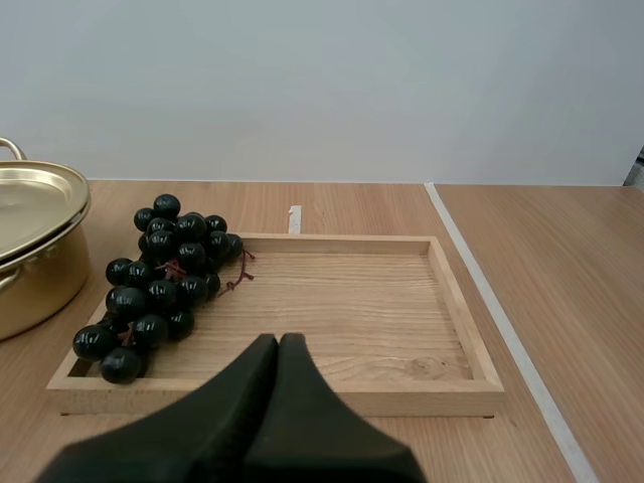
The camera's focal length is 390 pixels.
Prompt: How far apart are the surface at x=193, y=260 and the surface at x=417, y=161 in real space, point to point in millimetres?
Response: 303 millimeters

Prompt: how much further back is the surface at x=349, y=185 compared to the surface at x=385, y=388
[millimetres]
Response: 255 millimeters

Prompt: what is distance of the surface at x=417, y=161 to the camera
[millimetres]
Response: 471 millimeters

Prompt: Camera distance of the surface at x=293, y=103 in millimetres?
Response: 426 millimeters

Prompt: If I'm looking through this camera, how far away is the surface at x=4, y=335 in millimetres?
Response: 265 millimeters

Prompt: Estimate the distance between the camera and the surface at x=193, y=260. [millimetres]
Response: 277 millimeters

